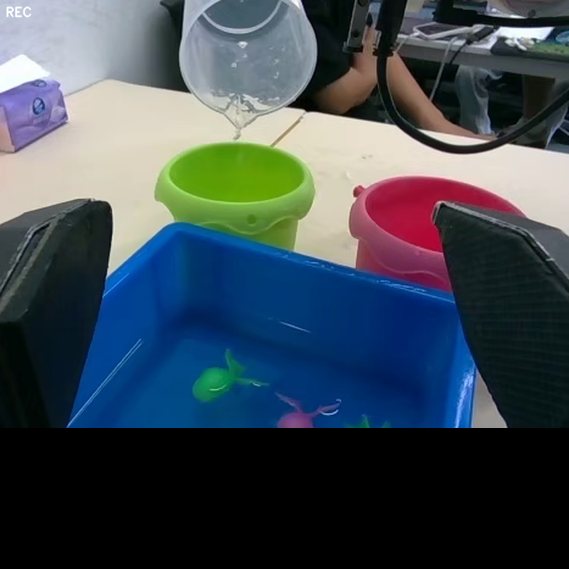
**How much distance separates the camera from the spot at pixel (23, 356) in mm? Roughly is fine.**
57

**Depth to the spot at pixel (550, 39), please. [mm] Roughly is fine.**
1156

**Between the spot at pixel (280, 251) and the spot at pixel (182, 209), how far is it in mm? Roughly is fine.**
73

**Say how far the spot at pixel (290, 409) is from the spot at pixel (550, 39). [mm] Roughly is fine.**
1195

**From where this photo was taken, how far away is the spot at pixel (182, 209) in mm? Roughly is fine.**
307

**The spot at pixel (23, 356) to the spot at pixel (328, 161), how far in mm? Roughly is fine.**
541

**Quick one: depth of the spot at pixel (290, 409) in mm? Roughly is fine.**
259

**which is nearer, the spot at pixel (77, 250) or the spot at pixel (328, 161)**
spot at pixel (77, 250)

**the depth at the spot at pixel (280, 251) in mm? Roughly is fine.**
283

